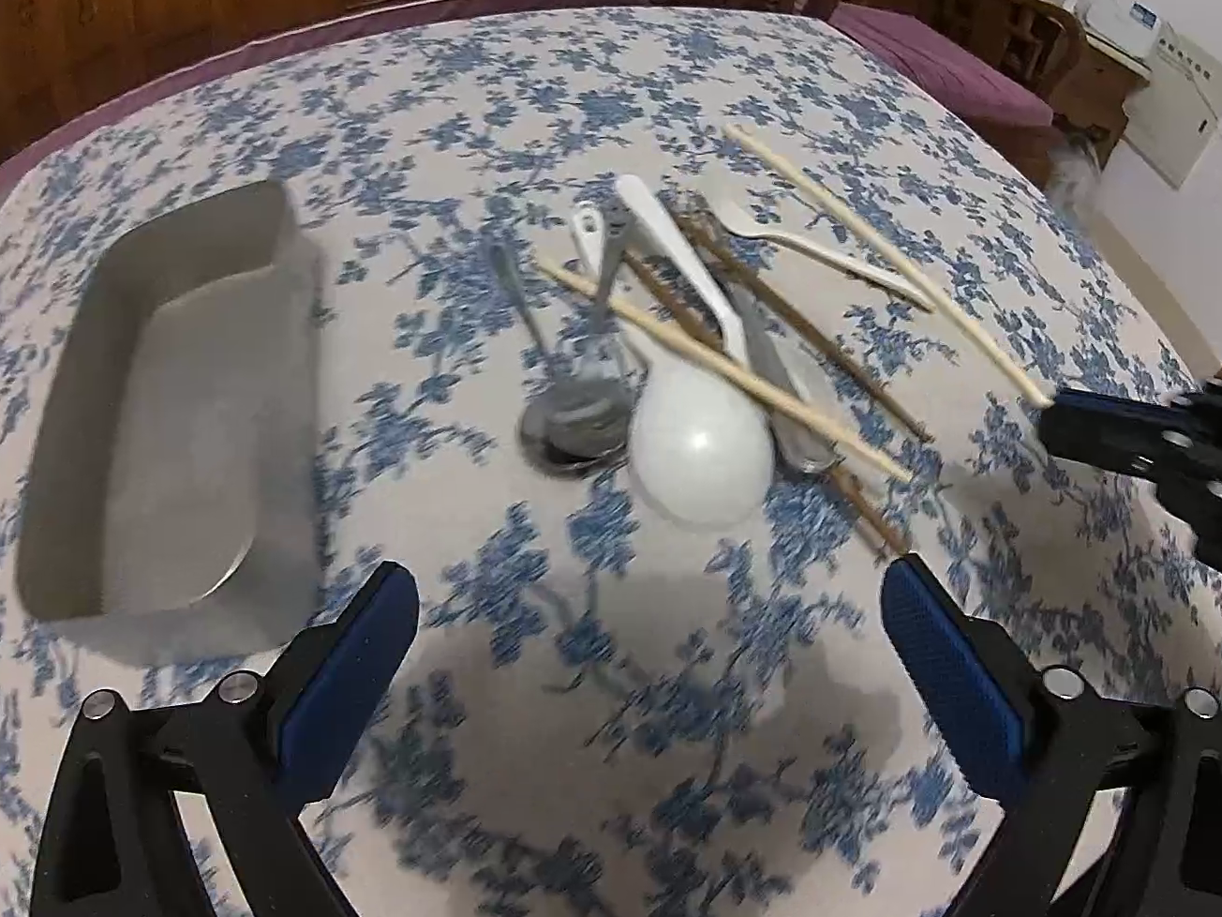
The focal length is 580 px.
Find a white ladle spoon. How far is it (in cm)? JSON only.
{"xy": [700, 443], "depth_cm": 20.2}
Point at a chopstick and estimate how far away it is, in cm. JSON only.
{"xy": [669, 337], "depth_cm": 24.4}
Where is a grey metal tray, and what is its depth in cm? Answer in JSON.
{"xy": [170, 515], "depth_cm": 17.4}
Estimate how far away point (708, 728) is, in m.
0.162
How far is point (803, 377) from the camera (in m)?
0.248
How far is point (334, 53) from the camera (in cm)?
44.9
